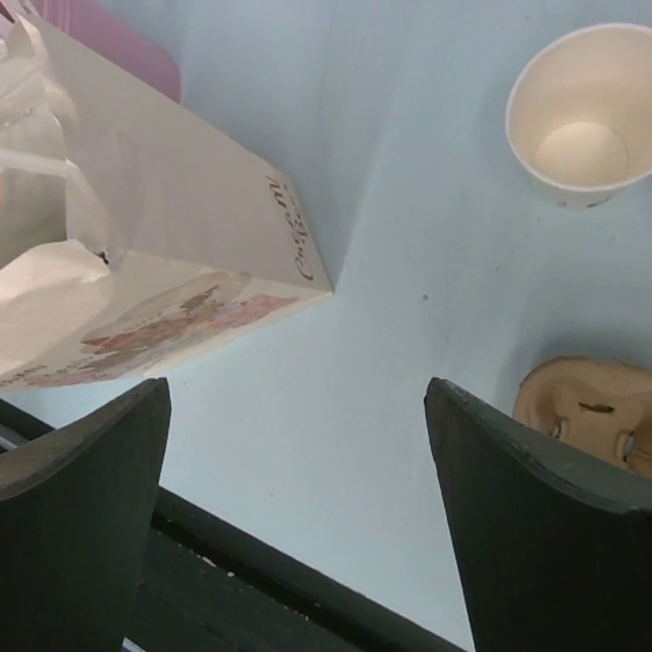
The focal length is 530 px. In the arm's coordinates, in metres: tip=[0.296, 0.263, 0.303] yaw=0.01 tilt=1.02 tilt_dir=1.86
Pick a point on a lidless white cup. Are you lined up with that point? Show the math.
Lidless white cup: at (603, 105)
Where the gripper would land if it went straight down: (452, 373)
Error right in the picture ≈ 0.106 m
Error up in the picture ≈ 0.172 m
Picture right, in the arm's axes = (cos(yaw), sin(yaw)) = (cos(0.01), sin(0.01)) = (1.000, 0.010)
Picture up, in the arm's axes = (-sin(yaw), cos(yaw)) = (-0.010, 1.000)
Move = error right × picture right + error up × picture up = 0.106 × (1.000, 0.010) + 0.172 × (-0.010, 1.000) = (0.104, 0.173) m
New position = tip + move = (0.296, 0.263) + (0.104, 0.173) = (0.400, 0.436) m
Length of the move = √(0.104² + 0.173²) = 0.202 m
Lined up (within 0.02 m)? 0.202 ≥ 0.02, so no
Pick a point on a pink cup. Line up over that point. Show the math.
Pink cup: at (163, 78)
Where the gripper would land if it went straight down: (452, 373)
Error right in the picture ≈ -0.245 m
Error up in the picture ≈ 0.272 m
Picture right, in the arm's axes = (cos(yaw), sin(yaw)) = (cos(0.01), sin(0.01)) = (1.000, 0.010)
Picture up, in the arm's axes = (-sin(yaw), cos(yaw)) = (-0.010, 1.000)
Move = error right × picture right + error up × picture up = -0.245 × (1.000, 0.010) + 0.272 × (-0.010, 1.000) = (-0.248, 0.270) m
New position = tip + move = (0.296, 0.263) + (-0.248, 0.270) = (0.048, 0.533) m
Length of the move = √((-0.248)² + 0.270²) = 0.367 m
Lined up before the move (within 0.02 m)? 0.367 ≥ 0.02, so no
